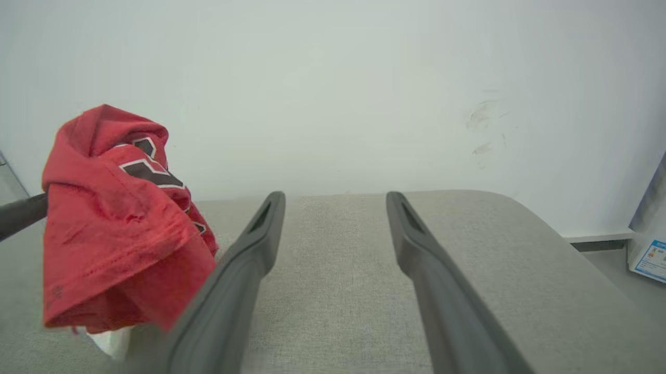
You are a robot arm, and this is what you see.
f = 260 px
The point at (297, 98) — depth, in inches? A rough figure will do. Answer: 24 inches.
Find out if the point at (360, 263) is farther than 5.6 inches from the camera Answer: Yes.
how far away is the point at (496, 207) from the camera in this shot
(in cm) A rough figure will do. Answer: 45 centimetres.
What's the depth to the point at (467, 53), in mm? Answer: 561 millimetres.
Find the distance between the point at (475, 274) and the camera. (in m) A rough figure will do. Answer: 0.31 metres.
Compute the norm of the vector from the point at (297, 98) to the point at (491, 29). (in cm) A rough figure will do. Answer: 46 centimetres.
